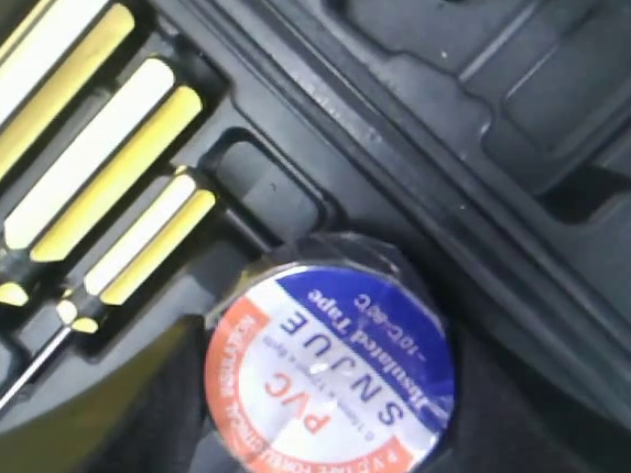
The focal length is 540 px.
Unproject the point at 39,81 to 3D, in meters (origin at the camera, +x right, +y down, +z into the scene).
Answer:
(-0.066, -0.037, 0.129)

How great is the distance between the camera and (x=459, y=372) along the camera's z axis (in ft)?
0.356

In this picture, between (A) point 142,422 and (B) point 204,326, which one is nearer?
(A) point 142,422

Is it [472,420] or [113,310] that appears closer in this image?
[472,420]

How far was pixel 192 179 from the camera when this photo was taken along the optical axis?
12.9 centimetres

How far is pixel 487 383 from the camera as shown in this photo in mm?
96

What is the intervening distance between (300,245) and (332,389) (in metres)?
0.030

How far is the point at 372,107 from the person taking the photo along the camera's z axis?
12.0 cm

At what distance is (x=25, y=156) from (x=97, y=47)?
35mm

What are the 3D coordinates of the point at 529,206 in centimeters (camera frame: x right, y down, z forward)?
(4.7, -0.7, 11.9)

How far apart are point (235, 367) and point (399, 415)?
3.4cm

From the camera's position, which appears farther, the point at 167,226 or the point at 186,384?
the point at 167,226

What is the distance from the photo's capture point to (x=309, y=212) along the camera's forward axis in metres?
0.133

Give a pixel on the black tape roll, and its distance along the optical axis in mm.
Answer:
[330,382], 109 mm

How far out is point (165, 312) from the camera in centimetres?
13.8

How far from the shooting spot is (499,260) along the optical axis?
123 mm

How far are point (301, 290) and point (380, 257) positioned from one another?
1.8cm

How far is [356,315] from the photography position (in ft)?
0.341
